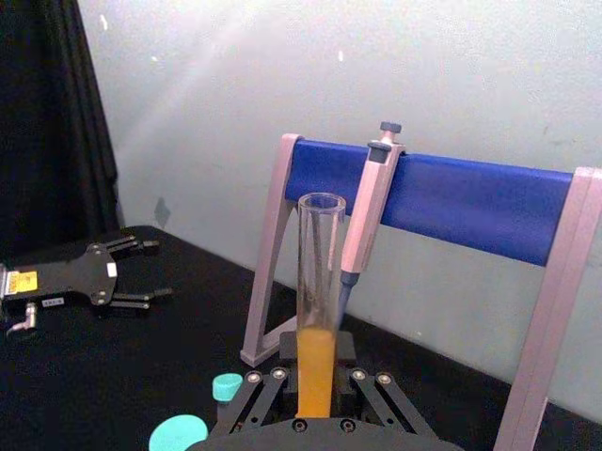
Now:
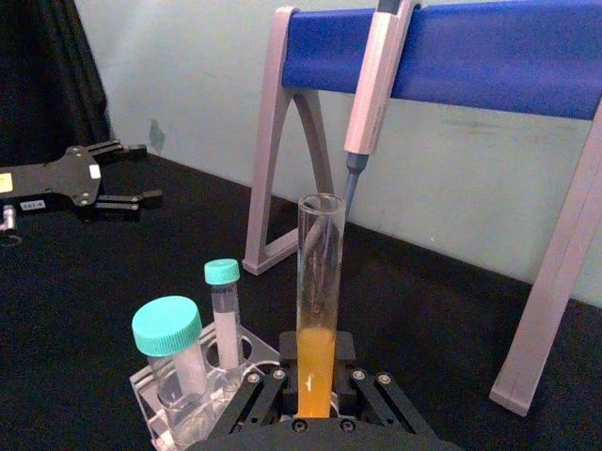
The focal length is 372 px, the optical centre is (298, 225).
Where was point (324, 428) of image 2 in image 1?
on the gripper
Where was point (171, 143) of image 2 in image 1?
[176, 220]
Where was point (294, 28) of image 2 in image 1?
[298, 152]
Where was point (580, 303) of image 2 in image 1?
[557, 407]
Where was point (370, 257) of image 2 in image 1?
[360, 350]
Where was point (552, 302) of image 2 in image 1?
[523, 420]
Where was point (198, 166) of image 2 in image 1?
[199, 244]
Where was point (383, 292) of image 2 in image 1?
hidden
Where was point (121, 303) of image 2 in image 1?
[122, 392]
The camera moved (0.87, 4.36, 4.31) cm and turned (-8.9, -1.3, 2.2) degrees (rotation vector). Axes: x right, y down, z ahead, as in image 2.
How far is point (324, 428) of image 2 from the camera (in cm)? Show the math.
Match in image 1: it moves with the camera, so can't triangulate
Depth by eye ≈ 9.9 cm
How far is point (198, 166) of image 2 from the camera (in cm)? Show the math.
Match in image 1: (199, 244)
Lens distortion: small
Corrected for the turn = (199, 244) rotated by (8.9, 1.3, -2.2) degrees = (207, 190)
Shift in y = 190 − 166 = 24 px
Pixels from centre = 190 − 225 = -35 px
Depth = (focal length × move down − pixels from centre × move ahead) ÷ shift = (372 × 4.36 − (-35) × 4.31) ÷ 24 = (1621.92 − (-150.85)) ÷ 24 = 1772.77 ÷ 24 = 73.9 cm
